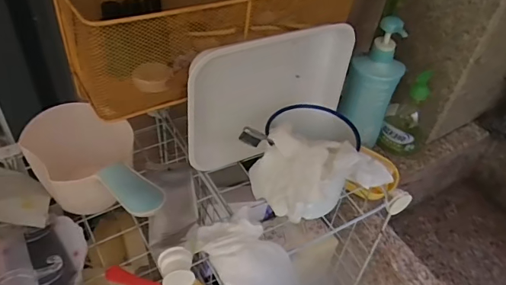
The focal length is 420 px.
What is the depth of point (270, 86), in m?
0.521
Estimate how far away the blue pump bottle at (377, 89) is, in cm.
69.6
